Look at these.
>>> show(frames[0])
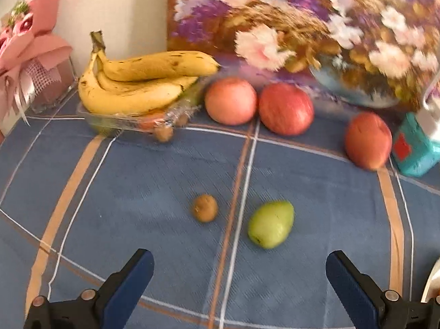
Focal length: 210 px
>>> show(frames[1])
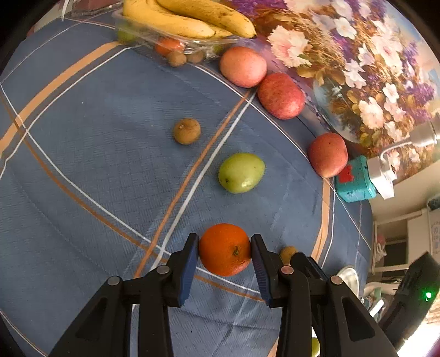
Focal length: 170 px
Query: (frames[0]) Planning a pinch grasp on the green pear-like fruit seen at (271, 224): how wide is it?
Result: 3.9 centimeters.
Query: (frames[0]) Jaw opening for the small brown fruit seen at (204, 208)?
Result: 2.7 centimeters.
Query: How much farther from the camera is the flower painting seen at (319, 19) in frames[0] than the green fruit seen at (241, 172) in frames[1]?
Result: 4.9 centimeters.
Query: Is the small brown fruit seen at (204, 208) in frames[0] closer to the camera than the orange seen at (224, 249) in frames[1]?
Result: Nope.
